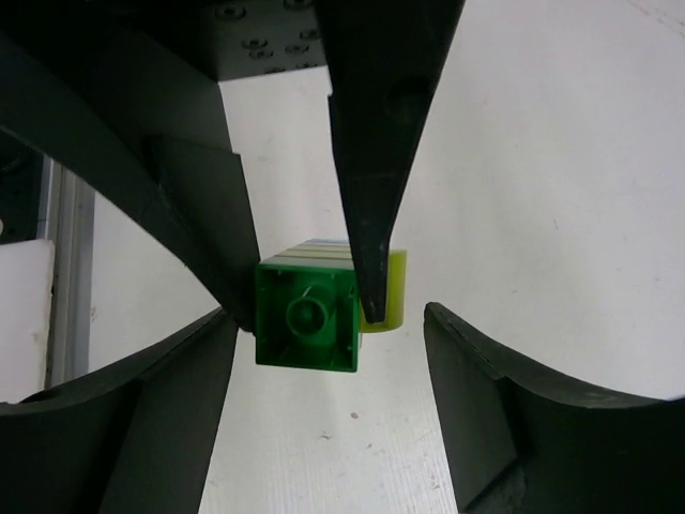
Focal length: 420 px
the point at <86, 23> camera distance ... 6.8 centimetres
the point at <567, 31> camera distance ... 48.0 centimetres
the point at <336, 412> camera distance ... 33.1 centimetres
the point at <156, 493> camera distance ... 8.7 centimetres
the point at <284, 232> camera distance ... 38.5 centimetres
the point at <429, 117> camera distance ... 43.4 centimetres
